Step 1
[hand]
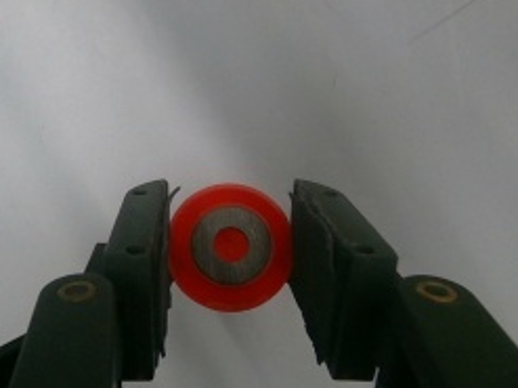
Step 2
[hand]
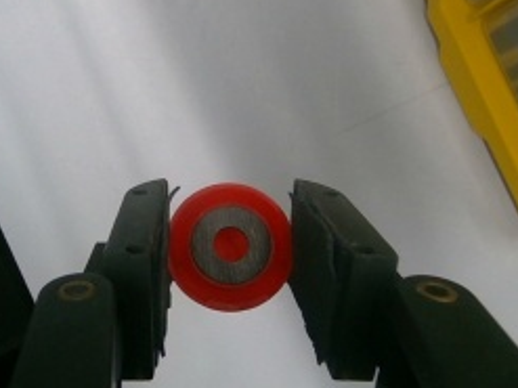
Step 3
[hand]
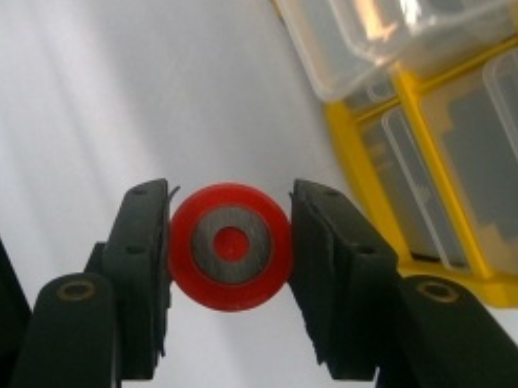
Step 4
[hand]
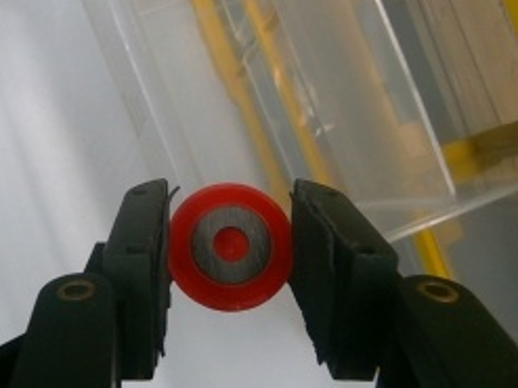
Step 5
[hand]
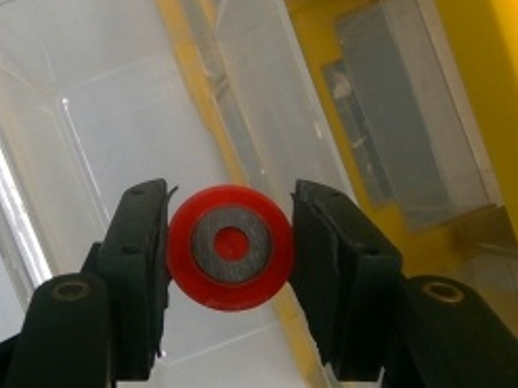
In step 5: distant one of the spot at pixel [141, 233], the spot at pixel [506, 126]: spot at pixel [506, 126]
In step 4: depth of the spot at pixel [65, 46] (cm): 39
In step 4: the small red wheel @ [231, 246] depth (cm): 9
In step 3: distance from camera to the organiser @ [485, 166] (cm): 26
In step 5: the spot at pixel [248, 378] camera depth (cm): 40
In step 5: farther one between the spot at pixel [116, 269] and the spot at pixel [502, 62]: spot at pixel [502, 62]
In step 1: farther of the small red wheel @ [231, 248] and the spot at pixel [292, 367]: spot at pixel [292, 367]
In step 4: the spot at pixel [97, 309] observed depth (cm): 6
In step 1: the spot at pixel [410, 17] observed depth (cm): 16
